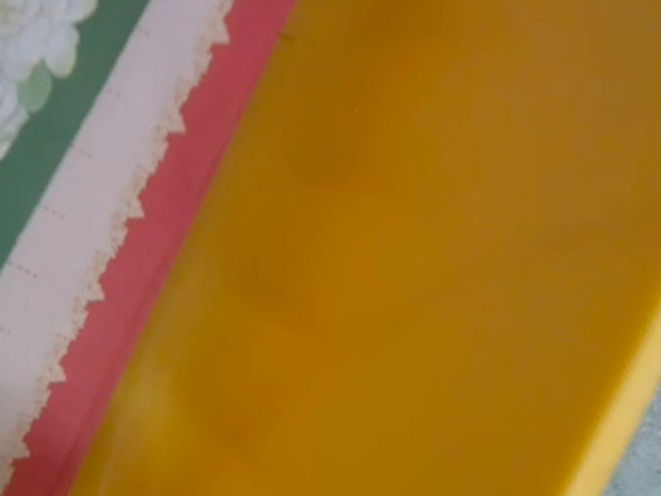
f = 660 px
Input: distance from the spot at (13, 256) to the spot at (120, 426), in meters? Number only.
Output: 0.033
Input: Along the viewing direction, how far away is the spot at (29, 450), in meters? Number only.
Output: 0.102
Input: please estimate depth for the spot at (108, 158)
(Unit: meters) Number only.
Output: 0.104
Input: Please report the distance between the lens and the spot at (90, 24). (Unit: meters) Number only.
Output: 0.098
